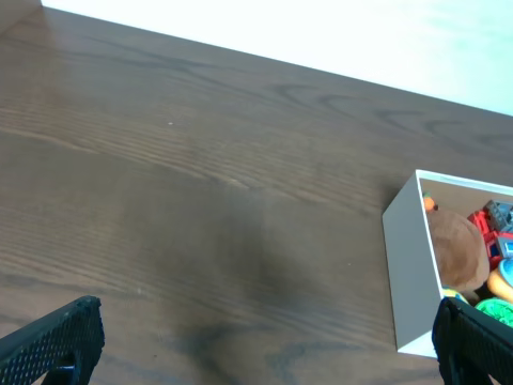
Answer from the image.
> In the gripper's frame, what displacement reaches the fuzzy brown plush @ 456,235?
21.5 centimeters to the right / 13.9 centimeters down / 25.2 centimeters forward
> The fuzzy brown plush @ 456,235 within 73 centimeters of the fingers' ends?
yes
